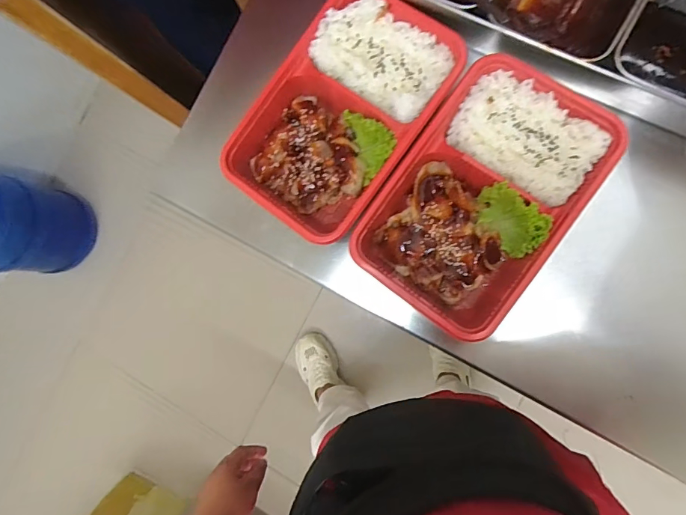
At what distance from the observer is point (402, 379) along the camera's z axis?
1.209 meters

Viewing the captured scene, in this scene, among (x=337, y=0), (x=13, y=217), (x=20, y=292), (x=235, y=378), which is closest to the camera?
(x=337, y=0)

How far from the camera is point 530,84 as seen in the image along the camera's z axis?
1.160 feet

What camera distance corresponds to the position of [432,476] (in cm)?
33.4

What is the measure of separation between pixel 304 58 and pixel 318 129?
0.210ft

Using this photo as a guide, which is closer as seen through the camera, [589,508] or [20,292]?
[589,508]

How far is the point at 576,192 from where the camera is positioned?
0.347 m

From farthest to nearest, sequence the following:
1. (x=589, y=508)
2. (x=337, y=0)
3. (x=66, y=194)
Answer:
1. (x=66, y=194)
2. (x=337, y=0)
3. (x=589, y=508)

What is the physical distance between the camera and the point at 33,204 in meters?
1.138

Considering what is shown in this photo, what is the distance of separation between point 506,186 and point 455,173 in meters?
0.049

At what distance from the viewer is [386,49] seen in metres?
0.377

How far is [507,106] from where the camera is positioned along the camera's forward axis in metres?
0.360

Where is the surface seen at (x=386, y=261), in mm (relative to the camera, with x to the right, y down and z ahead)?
(40, 3, 399)

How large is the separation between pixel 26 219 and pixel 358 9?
112.2 cm

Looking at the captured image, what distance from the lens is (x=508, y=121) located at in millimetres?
355

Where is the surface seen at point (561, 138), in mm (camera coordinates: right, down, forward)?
(184, -100, 355)

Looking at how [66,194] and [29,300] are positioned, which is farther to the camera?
[29,300]

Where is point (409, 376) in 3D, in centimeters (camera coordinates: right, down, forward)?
(18.6, 32.9, 120.8)

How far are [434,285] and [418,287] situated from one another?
1.4cm

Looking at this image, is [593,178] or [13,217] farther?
[13,217]

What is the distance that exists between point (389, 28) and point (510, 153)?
15.7 cm

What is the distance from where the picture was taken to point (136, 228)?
1.485m

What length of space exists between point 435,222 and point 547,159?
0.344ft
